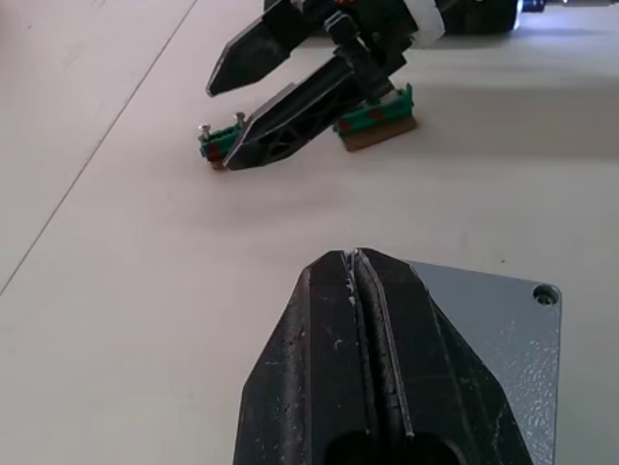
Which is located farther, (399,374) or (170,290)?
(170,290)

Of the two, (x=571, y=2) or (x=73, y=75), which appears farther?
(x=73, y=75)

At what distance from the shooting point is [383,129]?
0.304 meters

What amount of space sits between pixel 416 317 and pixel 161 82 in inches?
13.72

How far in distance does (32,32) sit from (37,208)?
0.750 ft

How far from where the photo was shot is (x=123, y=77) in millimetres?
392

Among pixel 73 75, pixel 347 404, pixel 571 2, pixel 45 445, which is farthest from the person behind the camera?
pixel 73 75

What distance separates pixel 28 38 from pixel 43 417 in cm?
35.4

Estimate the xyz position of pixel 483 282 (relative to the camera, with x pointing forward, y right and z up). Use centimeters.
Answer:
(16.9, 5.4, -1.5)

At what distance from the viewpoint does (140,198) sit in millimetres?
306

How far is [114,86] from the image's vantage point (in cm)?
38.7

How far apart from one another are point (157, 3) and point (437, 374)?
1.540ft

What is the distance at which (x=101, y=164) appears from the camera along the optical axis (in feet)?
1.090

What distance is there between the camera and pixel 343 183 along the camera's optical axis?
28.7cm

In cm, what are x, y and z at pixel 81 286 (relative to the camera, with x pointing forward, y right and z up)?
(27.3, -11.6, -2.7)

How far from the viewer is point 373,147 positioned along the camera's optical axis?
0.989 ft

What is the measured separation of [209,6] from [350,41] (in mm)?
252

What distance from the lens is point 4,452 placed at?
0.223 m

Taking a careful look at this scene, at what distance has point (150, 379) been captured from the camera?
0.233m

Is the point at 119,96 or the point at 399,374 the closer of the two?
the point at 399,374

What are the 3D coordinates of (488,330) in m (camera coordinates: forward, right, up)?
(0.159, 0.052, -0.028)

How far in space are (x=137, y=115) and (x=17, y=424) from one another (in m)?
0.206

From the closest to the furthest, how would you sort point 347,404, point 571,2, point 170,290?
point 347,404 → point 170,290 → point 571,2
